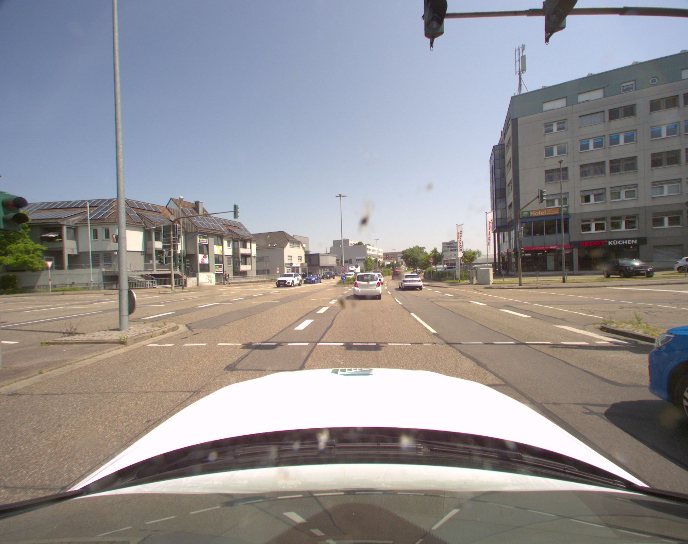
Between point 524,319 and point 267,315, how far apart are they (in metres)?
8.55

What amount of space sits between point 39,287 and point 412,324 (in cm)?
4314

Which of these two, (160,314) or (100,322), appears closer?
(100,322)

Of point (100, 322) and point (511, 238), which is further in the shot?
point (511, 238)

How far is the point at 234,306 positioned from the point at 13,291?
31.7 m

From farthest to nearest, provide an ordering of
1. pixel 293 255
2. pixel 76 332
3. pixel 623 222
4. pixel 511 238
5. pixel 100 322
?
1. pixel 293 255
2. pixel 511 238
3. pixel 623 222
4. pixel 100 322
5. pixel 76 332

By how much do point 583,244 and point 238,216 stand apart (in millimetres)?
38217

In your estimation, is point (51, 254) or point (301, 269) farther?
point (301, 269)

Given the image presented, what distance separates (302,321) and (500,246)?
132ft

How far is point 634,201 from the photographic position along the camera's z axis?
28735 millimetres

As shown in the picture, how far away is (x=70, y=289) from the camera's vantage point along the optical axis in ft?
89.0

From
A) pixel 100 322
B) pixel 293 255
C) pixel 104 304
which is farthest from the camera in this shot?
pixel 293 255

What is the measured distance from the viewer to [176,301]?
15.3 meters

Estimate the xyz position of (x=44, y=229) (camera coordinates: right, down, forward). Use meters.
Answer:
(-35.28, -4.66, 29.85)

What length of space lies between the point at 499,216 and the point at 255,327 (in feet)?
139

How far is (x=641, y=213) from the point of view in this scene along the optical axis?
93.6ft

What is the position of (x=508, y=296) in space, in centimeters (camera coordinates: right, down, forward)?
(915, 146, 1472)

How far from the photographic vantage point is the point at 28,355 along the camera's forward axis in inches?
196

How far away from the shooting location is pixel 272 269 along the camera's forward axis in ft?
208

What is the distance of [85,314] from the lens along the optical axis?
10.5 meters

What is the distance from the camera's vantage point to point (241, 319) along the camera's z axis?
8.72 m

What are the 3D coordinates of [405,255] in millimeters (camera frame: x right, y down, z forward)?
(17339, -4590, 77979)

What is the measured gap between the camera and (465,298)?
1446cm
